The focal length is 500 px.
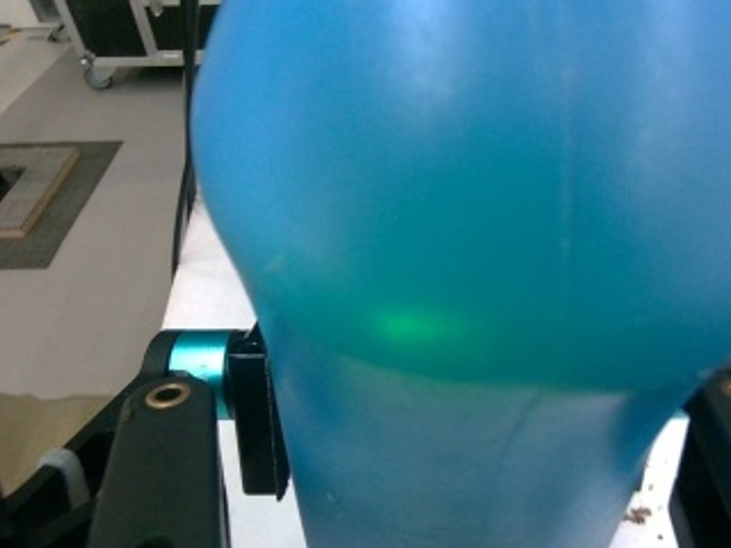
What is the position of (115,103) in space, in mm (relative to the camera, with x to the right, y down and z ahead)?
(-953, -649, 1890)

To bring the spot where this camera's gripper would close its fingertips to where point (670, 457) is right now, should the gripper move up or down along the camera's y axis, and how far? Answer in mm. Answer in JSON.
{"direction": "down", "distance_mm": 83}

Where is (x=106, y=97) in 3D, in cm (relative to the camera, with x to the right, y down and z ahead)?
(-100.8, -69.0, 192.9)

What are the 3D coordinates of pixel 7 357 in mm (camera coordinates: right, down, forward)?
(-785, 183, 1088)

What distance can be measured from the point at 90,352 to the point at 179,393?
3.886 ft

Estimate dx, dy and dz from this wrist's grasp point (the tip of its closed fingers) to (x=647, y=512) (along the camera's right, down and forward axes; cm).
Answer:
(12.0, 10.1, 11.2)

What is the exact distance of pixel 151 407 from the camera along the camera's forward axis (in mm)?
69

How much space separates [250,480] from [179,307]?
0.790ft

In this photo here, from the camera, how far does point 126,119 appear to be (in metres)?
1.81

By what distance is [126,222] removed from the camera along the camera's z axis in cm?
140.8

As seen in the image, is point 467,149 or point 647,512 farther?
point 647,512

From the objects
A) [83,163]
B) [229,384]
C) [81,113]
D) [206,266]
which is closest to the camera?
[229,384]

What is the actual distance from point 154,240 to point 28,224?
1.224 feet

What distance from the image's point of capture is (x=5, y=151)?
1633mm

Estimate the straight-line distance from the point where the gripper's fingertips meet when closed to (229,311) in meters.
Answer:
0.22

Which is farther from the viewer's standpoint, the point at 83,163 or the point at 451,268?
the point at 83,163

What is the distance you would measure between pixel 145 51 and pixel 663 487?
2.03 metres

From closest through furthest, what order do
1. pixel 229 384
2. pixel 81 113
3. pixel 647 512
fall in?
pixel 229 384 < pixel 647 512 < pixel 81 113

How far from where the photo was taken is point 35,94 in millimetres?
1955

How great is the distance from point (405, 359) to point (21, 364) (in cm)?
128.8

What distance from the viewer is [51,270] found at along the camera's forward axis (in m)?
1.27

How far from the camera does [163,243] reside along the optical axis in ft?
4.42

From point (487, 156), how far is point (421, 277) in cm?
1.2

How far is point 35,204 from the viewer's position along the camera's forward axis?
1433mm

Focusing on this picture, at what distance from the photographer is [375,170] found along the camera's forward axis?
43 millimetres

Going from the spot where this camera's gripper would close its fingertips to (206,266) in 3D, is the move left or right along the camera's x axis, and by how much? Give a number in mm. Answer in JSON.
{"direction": "left", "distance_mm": 118}
